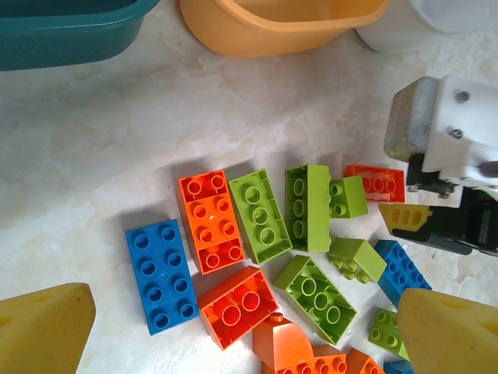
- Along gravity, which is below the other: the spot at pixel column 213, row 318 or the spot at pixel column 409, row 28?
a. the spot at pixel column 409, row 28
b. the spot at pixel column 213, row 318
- b. the spot at pixel column 213, row 318
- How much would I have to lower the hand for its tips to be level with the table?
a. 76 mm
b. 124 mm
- b. 124 mm
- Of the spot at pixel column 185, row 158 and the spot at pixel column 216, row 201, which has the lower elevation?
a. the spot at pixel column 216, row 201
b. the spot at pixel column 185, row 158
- b. the spot at pixel column 185, row 158
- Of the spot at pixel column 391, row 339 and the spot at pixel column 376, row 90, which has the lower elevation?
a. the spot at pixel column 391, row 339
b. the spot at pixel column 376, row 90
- b. the spot at pixel column 376, row 90
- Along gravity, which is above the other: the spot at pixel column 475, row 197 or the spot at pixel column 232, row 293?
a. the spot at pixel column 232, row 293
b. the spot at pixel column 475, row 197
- b. the spot at pixel column 475, row 197
